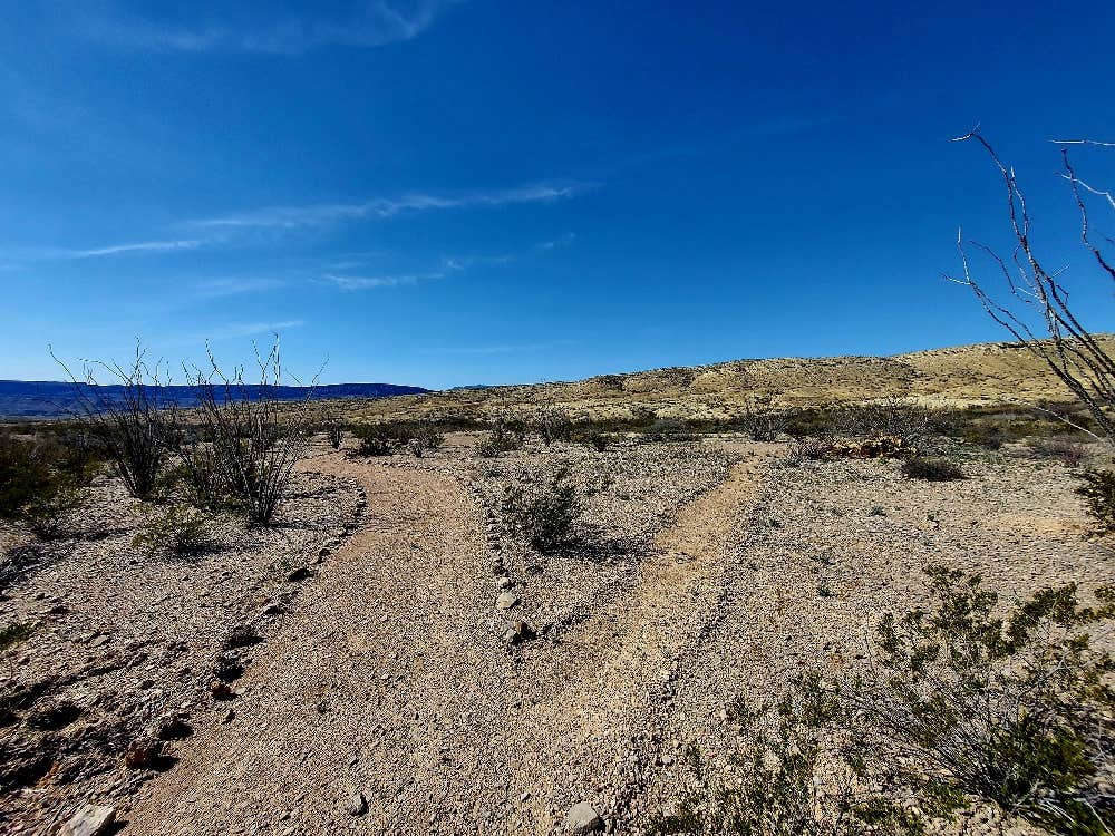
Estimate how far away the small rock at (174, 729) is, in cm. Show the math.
Edges: (157, 731), (192, 731)
Actual size ≈ 29.2 cm
Size in pixels = 192 - 157 = 35 px
Focal length ≈ 530 px
Depth = focal length × actual size / size in pixels = 530 × 29.2 / 35 = 442.2 cm
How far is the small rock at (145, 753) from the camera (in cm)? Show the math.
Edges: (124, 755), (160, 755)
Actual size ≈ 28.6 cm
Size in pixels = 160 - 124 = 36 px
Depth = focal length × actual size / size in pixels = 530 × 28.6 / 36 = 421.1 cm
